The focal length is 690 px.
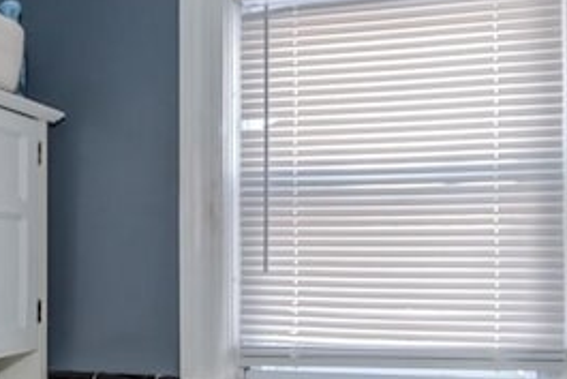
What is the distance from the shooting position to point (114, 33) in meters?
1.78

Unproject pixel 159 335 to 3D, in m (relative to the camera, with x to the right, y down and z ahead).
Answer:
(-0.31, 0.36, 1.66)

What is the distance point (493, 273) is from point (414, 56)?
0.51 meters

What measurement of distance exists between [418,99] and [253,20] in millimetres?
447

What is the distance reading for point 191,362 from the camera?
1.60 m

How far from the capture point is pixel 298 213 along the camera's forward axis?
1614mm

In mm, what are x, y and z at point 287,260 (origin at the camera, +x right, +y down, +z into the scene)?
(10, 170, 1607)

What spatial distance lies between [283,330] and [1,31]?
92 cm

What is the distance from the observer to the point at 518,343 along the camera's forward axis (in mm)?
1449

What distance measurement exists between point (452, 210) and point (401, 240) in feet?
0.43

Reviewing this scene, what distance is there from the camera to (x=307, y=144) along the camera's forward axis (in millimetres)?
1626

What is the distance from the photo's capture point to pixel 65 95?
1.81 meters

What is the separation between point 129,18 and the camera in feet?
5.82

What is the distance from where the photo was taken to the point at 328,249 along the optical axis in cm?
159

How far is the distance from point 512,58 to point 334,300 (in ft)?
2.16

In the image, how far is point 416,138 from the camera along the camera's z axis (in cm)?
156

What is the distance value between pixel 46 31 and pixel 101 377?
0.91 meters

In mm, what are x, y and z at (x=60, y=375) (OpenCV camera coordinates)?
(-566, 476, 1703)
